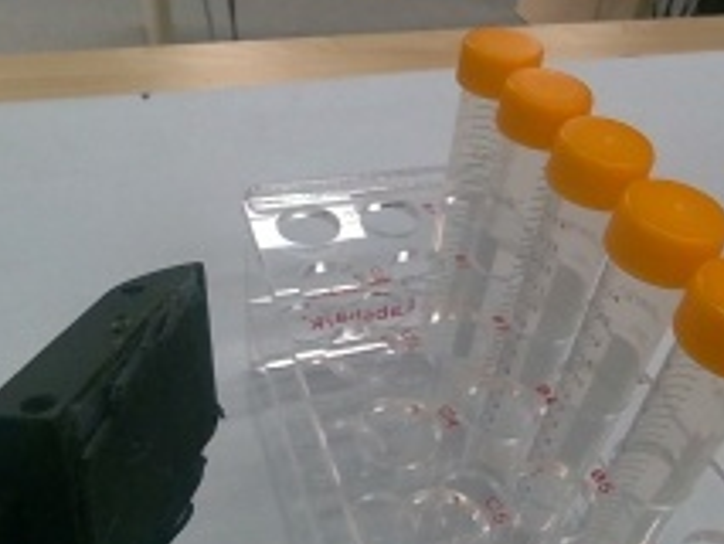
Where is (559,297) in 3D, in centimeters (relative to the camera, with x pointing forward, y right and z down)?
(16.9, 4.6, 0.6)

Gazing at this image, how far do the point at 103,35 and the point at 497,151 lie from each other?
6.905ft

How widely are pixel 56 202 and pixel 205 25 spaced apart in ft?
4.627

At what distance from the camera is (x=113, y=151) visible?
1.159 feet

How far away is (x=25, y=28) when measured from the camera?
205.3 centimetres

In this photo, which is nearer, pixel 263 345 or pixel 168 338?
pixel 168 338

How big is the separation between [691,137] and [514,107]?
29.2 centimetres

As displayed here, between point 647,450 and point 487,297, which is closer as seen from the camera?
point 647,450

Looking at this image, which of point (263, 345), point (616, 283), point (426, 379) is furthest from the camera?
point (263, 345)

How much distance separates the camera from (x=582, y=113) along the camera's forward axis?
6.41 inches

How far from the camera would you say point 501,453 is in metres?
0.153

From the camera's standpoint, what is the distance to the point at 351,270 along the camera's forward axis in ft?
0.638

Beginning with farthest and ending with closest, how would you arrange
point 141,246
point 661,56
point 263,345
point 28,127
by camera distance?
1. point 661,56
2. point 28,127
3. point 141,246
4. point 263,345

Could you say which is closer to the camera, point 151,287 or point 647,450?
point 151,287

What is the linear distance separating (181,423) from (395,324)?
9.8cm

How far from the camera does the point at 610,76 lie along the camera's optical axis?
0.464m

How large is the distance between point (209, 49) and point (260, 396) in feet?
1.011

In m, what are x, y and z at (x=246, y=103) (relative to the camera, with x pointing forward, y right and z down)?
(0.397, -0.060, -0.088)

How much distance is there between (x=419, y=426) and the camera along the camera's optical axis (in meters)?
0.157

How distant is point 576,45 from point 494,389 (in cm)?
44.5

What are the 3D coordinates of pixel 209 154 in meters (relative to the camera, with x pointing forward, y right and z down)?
(0.356, -0.071, -0.055)

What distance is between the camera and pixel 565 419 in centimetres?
16.1

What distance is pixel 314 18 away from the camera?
2225mm
